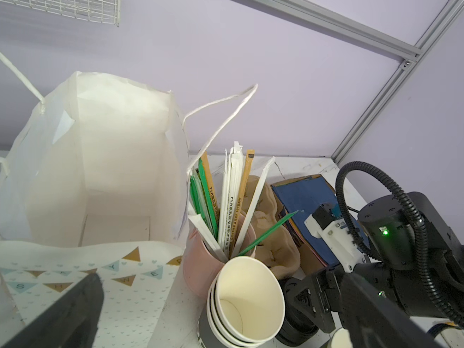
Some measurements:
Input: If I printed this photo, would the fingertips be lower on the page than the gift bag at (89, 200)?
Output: Yep.
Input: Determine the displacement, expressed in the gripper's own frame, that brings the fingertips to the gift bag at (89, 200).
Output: 23.8 cm left, 16.8 cm down, 27.1 cm forward.
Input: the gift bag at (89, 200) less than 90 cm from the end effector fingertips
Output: Yep.
